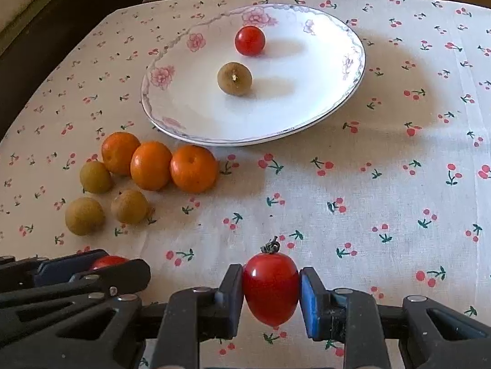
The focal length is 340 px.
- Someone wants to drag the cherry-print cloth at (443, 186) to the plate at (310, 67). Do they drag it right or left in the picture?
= left
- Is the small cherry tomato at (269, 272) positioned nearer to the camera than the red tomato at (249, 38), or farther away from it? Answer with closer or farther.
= closer
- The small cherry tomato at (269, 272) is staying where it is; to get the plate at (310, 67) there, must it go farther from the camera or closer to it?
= closer
